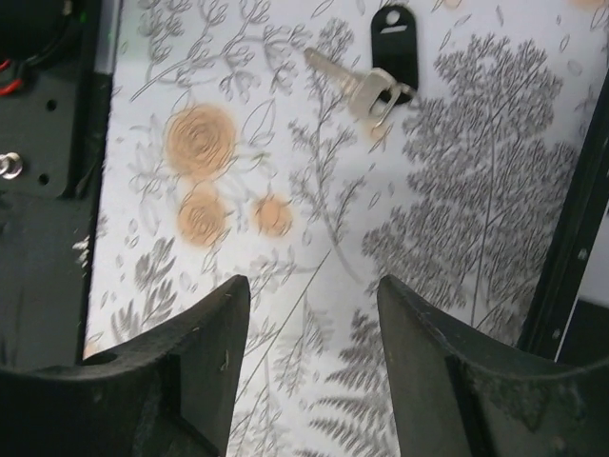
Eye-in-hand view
Q1. Quick check: how far is the spot at pixel (434, 257) from the spot at pixel (447, 37)?
A) 16.8 centimetres
B) 10.6 centimetres
A1. B)

Q2. The spot at pixel (247, 427) is how far from the camera?
A) 31.6 centimetres
B) 15.1 centimetres
C) 21.9 centimetres
A2. C)

Q3. What's the camera depth reading for the spot at pixel (447, 37)?
A) 6.8 centimetres
B) 4.0 centimetres
C) 19.5 centimetres
D) 11.5 centimetres
A3. C)

